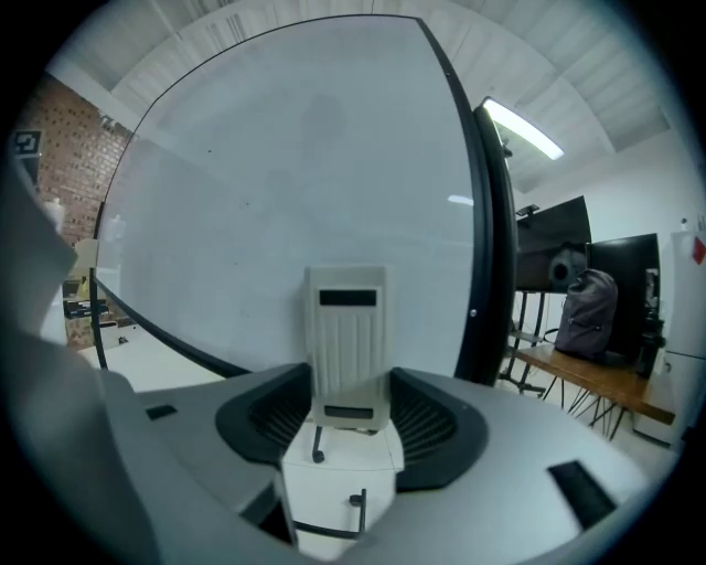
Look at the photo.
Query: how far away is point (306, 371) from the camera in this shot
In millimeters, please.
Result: 95 millimeters
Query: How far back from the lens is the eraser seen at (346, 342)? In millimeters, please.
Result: 90 millimeters
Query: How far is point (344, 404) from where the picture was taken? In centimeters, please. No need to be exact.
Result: 9 centimeters
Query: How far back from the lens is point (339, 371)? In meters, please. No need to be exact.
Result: 0.09 meters
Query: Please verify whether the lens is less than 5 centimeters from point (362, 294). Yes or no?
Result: no
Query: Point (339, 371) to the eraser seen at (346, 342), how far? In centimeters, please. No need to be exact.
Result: 2 centimeters
